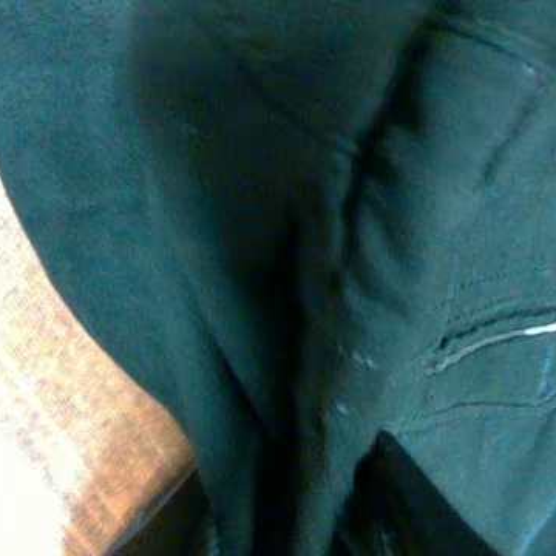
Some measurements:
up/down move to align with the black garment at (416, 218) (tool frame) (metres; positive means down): -0.025
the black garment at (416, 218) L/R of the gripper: right
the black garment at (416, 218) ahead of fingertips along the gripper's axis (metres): 0.064
